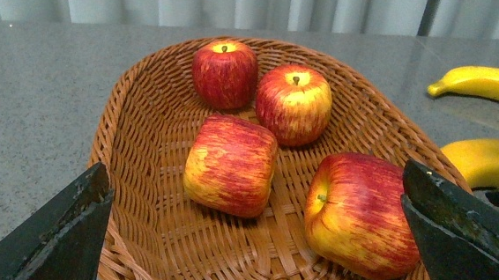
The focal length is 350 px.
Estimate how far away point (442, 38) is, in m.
0.641
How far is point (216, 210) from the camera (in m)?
0.248
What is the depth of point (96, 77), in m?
0.474
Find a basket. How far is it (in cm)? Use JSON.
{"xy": [171, 246], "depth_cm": 23.7}
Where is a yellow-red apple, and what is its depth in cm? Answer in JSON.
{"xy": [293, 99], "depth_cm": 29.8}
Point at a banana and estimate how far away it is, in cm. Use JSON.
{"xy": [473, 80], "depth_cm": 43.8}
